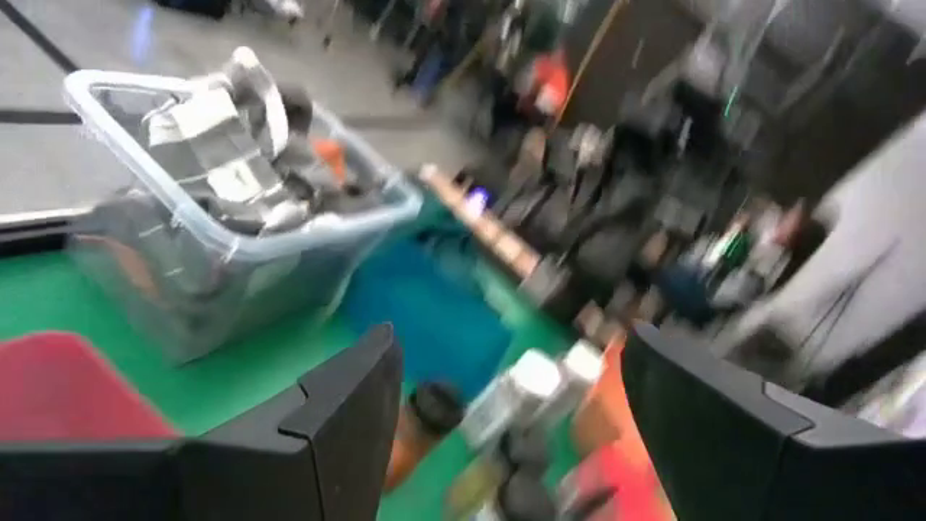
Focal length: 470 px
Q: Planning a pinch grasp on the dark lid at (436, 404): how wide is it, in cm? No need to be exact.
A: Probably around 4cm.
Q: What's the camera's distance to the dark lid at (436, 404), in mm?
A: I'd estimate 352mm.
